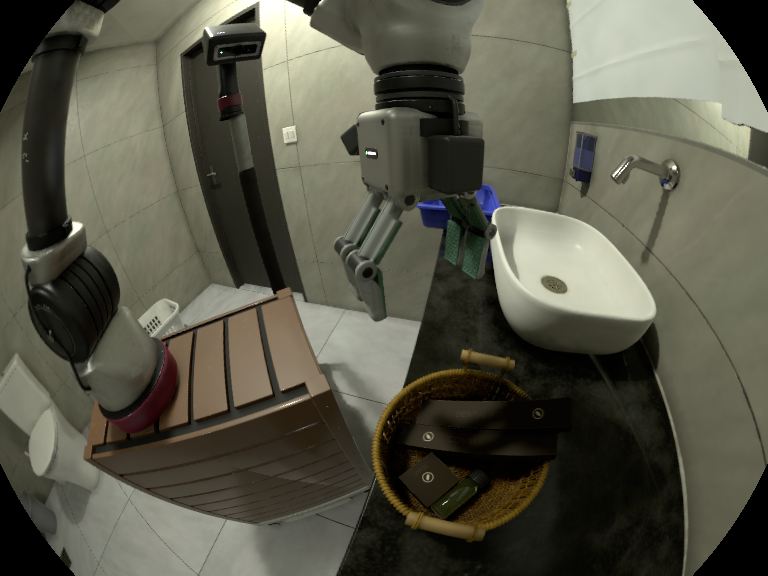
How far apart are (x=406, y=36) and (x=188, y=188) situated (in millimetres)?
2204

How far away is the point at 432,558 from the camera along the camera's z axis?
161mm

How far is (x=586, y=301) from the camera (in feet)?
1.437

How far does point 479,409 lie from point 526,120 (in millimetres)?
1087

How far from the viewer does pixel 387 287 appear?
1510 mm

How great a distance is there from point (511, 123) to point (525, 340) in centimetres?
92.1

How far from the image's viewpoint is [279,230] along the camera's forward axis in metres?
1.591

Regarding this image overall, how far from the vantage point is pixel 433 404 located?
29.4 centimetres

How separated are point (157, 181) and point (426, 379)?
233.1 cm

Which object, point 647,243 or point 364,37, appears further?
point 647,243

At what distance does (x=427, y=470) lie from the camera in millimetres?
235

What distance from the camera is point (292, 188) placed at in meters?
1.286

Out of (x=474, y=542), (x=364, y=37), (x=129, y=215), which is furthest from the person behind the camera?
(x=129, y=215)

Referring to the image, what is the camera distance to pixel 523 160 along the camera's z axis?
0.880 m

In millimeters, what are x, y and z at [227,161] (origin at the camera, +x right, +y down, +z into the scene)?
(-1072, -866, 1362)

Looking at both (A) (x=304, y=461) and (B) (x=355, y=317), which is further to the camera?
(B) (x=355, y=317)

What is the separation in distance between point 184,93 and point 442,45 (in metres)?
2.082

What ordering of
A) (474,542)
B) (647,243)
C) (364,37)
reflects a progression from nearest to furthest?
(364,37), (474,542), (647,243)

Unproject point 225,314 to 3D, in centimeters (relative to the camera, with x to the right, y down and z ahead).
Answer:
(-31.1, 5.2, 43.1)

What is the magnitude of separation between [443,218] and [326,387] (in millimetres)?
644

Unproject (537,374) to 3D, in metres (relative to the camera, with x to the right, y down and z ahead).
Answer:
(0.253, 0.143, 0.350)

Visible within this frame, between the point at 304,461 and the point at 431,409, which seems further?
the point at 304,461

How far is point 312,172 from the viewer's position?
1199 mm
